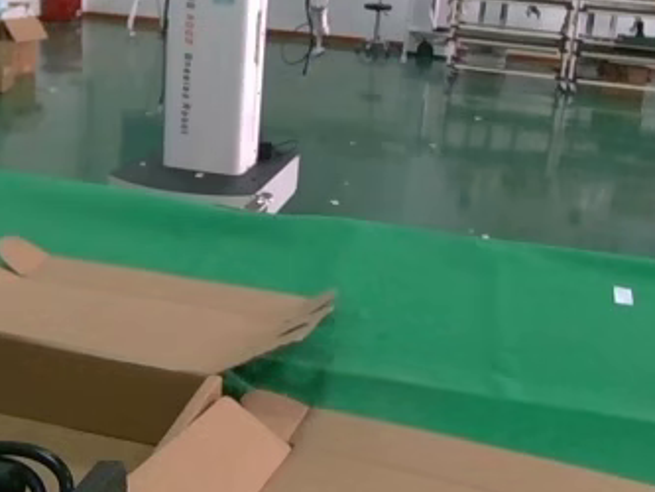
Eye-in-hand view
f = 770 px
Q1. does the surface at x=87, y=144 sit closer to the lens than the surface at x=246, y=170 does
A1. No.

Q2. Answer this for the image: the surface at x=535, y=416 closer to the camera than the surface at x=10, y=258?
A2. Yes.

Q3. Which object has the greater depth, the surface at x=583, y=178 or the surface at x=286, y=38?
A3. surface at x=286, y=38

Q4. i need the depth for the surface at x=421, y=132
Give it in m. Digits only.
A4. 4.38

Q5. Please compute the straight-line distance between the surface at x=246, y=170 and the surface at x=583, y=178. Give it in m. Digits only.
A5. 1.94

